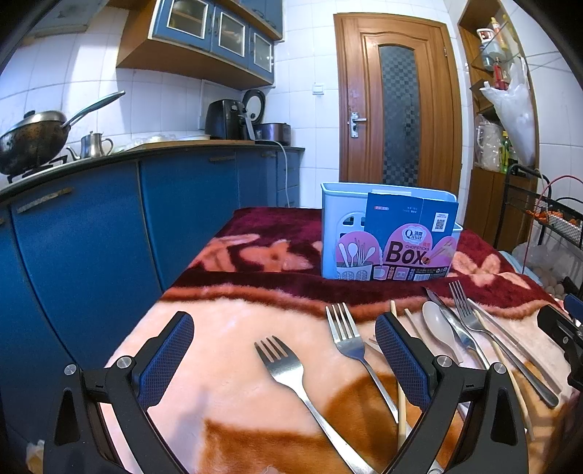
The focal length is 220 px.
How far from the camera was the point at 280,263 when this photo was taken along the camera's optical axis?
316 mm

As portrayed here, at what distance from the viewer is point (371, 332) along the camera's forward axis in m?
0.18

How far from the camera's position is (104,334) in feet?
1.43

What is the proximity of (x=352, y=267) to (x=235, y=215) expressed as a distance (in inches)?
13.67

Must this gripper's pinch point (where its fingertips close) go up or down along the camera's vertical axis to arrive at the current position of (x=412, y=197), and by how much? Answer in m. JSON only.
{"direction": "up", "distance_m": 0.089}

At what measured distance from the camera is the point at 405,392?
67mm

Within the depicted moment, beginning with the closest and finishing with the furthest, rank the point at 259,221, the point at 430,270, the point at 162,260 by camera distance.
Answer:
the point at 430,270 → the point at 259,221 → the point at 162,260

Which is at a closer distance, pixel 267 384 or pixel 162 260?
pixel 267 384

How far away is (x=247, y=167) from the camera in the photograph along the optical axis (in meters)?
0.96

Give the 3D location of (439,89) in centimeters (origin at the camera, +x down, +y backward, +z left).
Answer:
(-106.1, -93.6, -101.5)

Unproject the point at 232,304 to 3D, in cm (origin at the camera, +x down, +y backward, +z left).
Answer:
(5.5, -21.8, 5.5)

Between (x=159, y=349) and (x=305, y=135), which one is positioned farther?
(x=305, y=135)

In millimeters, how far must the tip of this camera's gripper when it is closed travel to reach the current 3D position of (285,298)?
96

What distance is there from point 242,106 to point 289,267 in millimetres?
1171

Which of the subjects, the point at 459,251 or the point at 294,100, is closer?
the point at 459,251

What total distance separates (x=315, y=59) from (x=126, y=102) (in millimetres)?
1271

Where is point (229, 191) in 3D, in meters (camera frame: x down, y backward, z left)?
(-0.238, -0.881, 0.234)

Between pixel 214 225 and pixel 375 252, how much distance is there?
0.71 metres

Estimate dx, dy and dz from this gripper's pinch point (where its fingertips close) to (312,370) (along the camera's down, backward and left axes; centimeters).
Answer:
(5.3, -1.6, -1.9)

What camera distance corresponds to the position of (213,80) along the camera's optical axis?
1144mm

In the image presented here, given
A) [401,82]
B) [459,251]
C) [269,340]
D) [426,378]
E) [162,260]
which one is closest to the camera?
[426,378]

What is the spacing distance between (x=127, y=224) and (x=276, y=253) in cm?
44.4

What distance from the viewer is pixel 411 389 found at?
6.2 centimetres

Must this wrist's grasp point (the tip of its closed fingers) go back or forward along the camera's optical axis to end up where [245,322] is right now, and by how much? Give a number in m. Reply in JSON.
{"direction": "forward", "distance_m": 0.065}

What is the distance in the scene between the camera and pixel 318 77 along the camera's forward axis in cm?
124.1

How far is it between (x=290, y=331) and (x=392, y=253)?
0.15m

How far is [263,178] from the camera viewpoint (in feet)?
3.68
